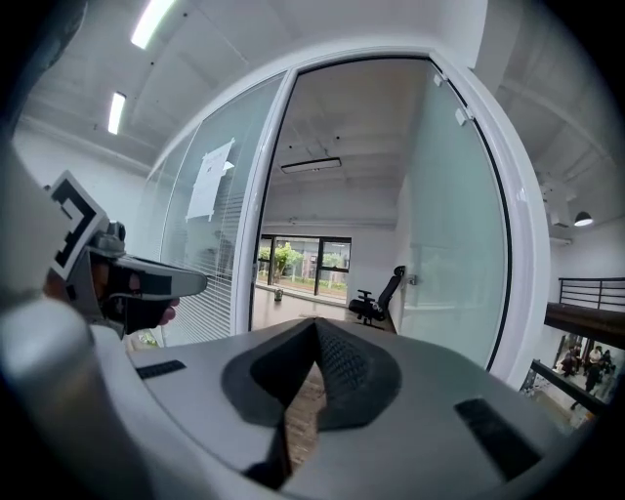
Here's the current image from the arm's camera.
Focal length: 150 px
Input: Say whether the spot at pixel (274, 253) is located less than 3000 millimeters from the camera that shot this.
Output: no
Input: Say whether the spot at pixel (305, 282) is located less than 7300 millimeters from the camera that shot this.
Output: yes
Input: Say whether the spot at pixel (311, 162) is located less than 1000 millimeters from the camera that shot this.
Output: no
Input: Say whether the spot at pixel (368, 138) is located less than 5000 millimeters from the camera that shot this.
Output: yes
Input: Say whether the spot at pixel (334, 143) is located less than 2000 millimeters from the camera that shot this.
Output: no
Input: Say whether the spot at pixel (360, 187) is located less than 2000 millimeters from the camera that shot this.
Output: no
